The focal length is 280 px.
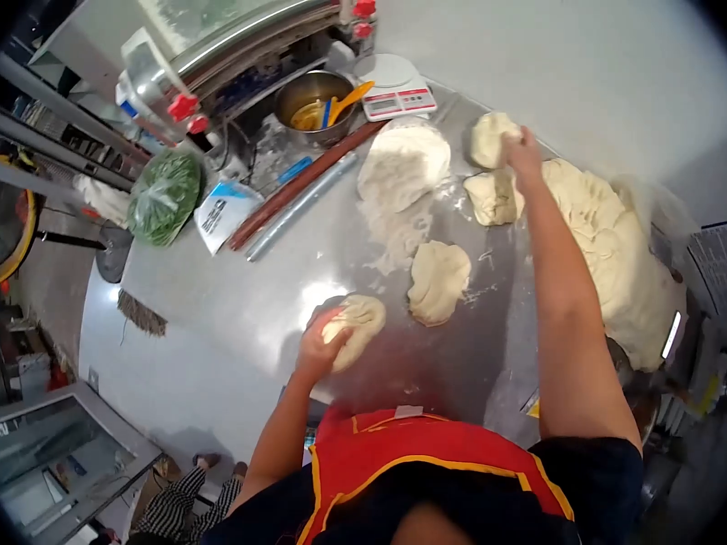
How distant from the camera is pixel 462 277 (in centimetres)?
50.3

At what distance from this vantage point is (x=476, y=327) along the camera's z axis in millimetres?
549

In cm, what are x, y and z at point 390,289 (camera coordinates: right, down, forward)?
(5.1, 3.3, 53.7)

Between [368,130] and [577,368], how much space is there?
1.769 ft

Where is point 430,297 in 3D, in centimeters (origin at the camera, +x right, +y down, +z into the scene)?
(12.1, 4.4, 49.1)

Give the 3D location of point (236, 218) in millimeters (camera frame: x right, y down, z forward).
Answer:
(-245, -105, 494)

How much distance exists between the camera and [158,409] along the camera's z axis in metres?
1.175

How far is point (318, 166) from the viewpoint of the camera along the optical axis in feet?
1.701

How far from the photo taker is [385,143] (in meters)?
0.482

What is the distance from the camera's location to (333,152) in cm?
51.5

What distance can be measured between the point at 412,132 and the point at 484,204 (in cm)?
20.3

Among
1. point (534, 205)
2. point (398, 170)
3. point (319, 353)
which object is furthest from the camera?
point (398, 170)

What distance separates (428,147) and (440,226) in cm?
16.3

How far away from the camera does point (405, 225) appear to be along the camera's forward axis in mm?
535

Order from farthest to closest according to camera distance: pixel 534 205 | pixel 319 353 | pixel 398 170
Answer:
pixel 398 170 > pixel 319 353 > pixel 534 205

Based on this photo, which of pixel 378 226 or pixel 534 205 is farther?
pixel 378 226

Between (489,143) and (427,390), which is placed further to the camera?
(427,390)

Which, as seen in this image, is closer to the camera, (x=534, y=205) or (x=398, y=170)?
(x=534, y=205)

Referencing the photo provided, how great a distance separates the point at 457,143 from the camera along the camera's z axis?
1.821 feet

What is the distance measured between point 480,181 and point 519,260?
19.8cm

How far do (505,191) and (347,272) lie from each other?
0.367 meters

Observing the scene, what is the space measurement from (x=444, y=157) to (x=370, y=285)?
28.9cm

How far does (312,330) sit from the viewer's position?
0.449 meters
